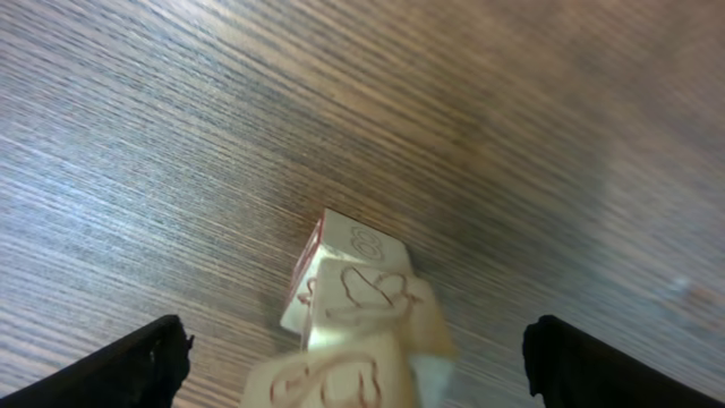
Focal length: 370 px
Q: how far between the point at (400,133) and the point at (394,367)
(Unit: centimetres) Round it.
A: About 8cm
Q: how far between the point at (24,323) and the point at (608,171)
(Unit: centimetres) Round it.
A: About 22cm
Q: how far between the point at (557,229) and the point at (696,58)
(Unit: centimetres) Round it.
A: About 7cm
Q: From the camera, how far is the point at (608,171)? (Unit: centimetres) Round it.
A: About 13cm
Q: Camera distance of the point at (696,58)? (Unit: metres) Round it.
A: About 0.11m
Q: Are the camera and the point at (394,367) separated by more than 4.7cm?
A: Yes
